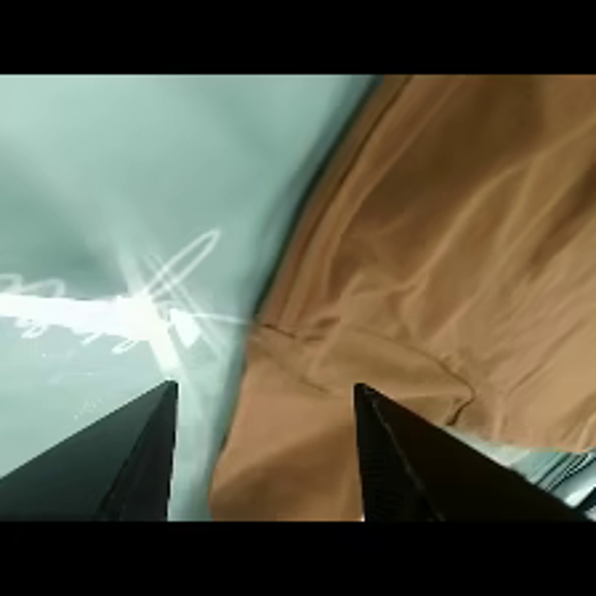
Q1. How far is the spot at (113, 395) from where the picture was taken?
A1. Roughly 19.1 centimetres.

Q2. The spot at (272, 224) or the spot at (216, 155), farther from camera?
A2. The spot at (272, 224).

Q3. What is the depth value of the spot at (325, 91)?
A3. Roughly 16.0 centimetres.

Q4. Where along the depth axis is the spot at (275, 198), counting from the camera?
A4. Roughly 17.6 centimetres.

